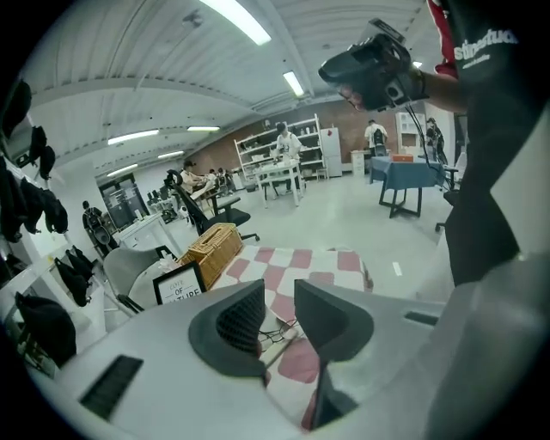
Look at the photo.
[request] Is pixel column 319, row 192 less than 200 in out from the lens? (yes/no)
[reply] yes
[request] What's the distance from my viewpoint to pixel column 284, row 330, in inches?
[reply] about 8.8 in
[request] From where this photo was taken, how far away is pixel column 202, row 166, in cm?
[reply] about 514.7 cm
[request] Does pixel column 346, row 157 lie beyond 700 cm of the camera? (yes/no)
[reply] no
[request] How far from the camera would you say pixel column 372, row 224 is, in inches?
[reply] about 55.1 in
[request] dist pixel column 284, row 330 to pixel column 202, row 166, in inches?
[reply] about 255.3 in
